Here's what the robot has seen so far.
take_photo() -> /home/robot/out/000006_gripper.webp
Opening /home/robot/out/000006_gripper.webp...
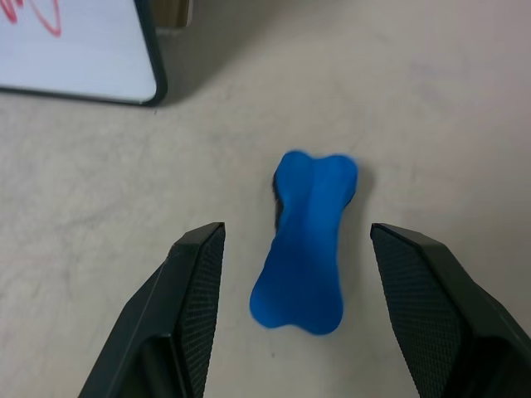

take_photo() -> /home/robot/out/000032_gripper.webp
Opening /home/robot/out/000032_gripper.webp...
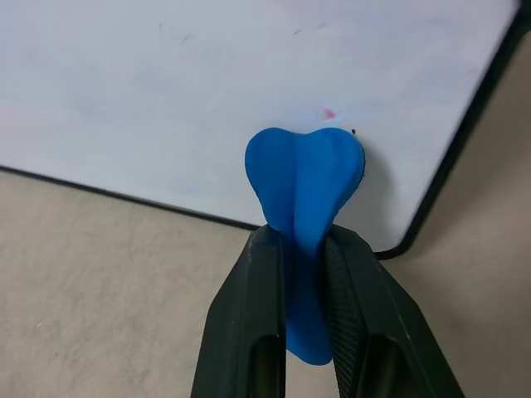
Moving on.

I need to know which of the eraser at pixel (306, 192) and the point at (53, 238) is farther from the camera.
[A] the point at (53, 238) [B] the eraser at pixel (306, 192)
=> [A] the point at (53, 238)
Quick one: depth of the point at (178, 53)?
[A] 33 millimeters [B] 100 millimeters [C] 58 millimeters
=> [B] 100 millimeters
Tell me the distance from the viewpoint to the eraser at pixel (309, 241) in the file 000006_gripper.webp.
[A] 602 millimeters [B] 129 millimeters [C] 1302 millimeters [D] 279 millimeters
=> [B] 129 millimeters
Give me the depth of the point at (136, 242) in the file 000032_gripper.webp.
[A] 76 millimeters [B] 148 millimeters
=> [B] 148 millimeters
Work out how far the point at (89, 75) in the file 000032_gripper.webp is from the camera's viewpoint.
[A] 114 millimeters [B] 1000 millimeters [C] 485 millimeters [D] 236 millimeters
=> [A] 114 millimeters
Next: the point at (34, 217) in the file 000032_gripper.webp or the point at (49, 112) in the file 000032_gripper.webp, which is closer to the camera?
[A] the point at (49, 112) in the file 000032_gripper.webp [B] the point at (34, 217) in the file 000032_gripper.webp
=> [A] the point at (49, 112) in the file 000032_gripper.webp
